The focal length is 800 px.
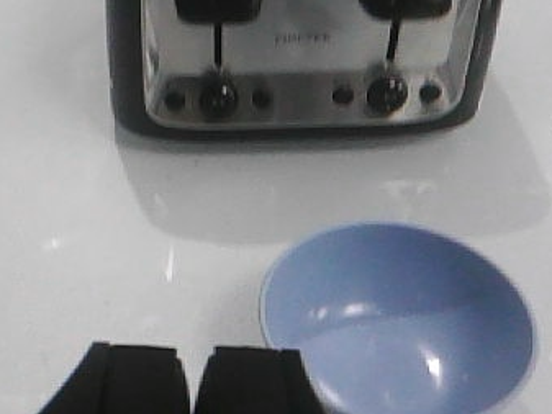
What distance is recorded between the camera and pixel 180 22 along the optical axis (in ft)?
1.70

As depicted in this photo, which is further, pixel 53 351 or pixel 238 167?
pixel 238 167

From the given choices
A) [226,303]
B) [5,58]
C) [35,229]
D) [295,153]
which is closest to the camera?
[226,303]

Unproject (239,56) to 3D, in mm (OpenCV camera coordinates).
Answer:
(-24, -101, 540)

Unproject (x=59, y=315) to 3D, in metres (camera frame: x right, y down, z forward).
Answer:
(-0.128, 0.064, 0.466)

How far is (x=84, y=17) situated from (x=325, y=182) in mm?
301

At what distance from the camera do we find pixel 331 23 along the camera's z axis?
53.2 cm

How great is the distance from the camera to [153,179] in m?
0.56

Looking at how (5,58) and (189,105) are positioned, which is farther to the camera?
(5,58)

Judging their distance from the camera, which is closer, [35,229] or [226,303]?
[226,303]

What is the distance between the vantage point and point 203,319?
1.544 ft

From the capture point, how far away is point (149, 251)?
509mm

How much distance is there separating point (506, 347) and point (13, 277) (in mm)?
287

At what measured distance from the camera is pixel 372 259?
1.519 feet

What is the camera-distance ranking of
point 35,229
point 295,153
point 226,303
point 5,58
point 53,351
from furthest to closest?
point 5,58, point 295,153, point 35,229, point 226,303, point 53,351

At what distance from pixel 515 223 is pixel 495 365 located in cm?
15.3

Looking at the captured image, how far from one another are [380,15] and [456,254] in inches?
6.57

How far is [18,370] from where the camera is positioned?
43.6cm

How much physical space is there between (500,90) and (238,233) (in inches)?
10.36

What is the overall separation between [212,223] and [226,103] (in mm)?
86

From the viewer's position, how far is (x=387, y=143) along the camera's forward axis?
0.60 m

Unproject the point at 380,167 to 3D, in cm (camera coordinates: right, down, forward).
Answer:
(7.4, -2.8, 58.2)

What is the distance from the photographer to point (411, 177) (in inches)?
22.63
